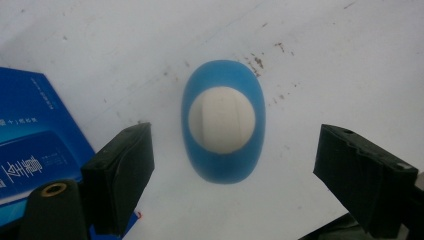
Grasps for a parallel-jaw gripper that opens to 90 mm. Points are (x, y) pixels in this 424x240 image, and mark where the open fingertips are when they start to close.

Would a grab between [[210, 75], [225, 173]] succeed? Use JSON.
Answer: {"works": false, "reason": "slips"}

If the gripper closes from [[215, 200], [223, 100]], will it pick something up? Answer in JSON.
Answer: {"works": false, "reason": "finger_hits_object"}

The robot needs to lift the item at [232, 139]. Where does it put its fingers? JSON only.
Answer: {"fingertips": [[170, 132], [271, 125]]}

